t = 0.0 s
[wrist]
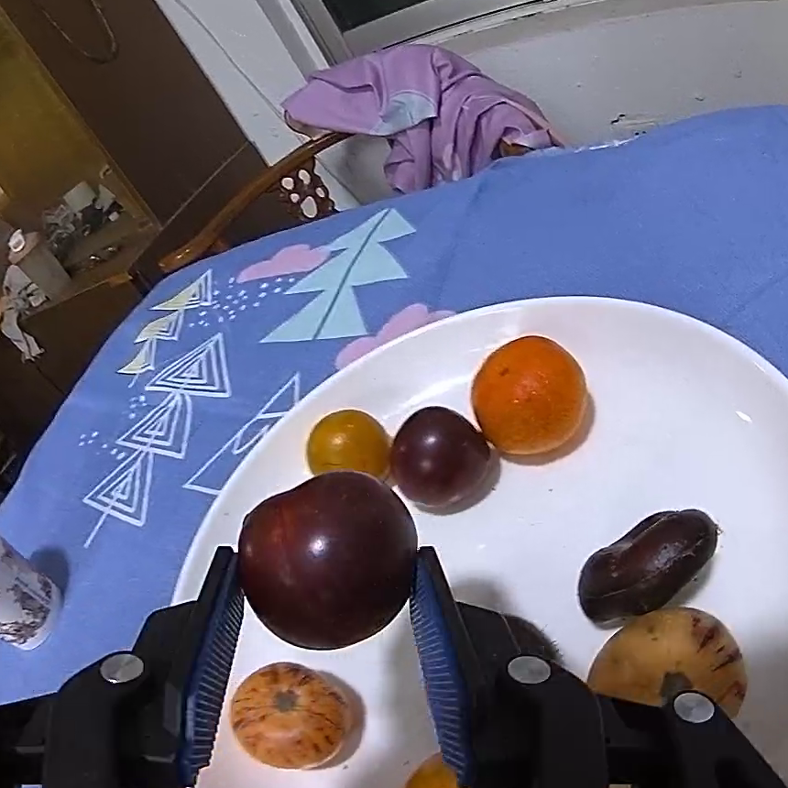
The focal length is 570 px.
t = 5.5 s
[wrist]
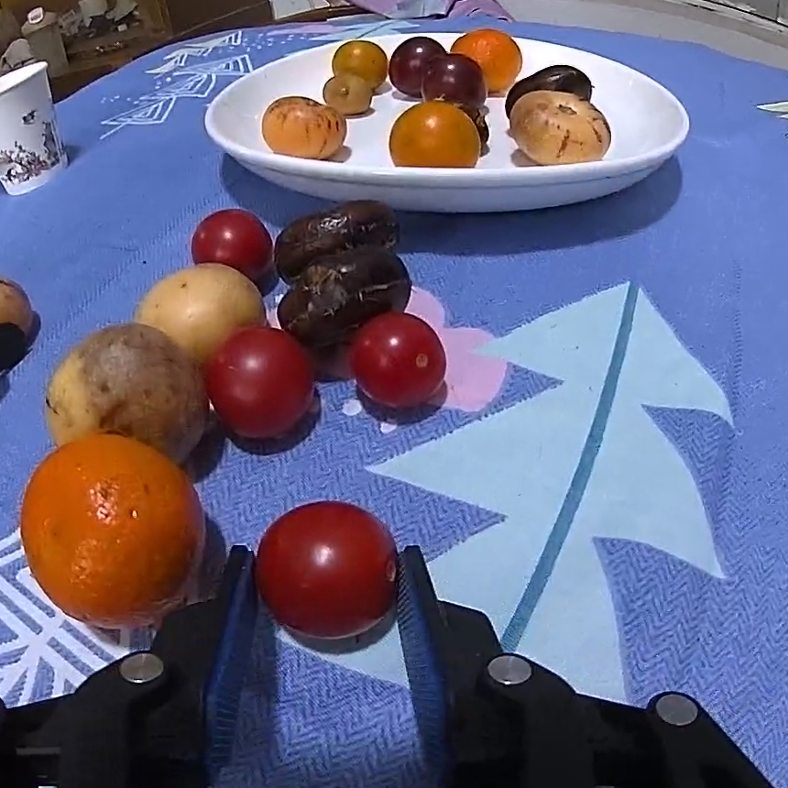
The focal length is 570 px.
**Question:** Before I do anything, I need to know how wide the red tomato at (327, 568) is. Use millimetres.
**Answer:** Around 30 millimeters.

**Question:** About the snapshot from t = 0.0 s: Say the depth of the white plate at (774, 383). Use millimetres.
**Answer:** Around 153 millimeters.

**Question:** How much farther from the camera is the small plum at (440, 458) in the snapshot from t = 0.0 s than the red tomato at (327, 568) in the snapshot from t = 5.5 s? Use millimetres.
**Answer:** 99 millimeters.

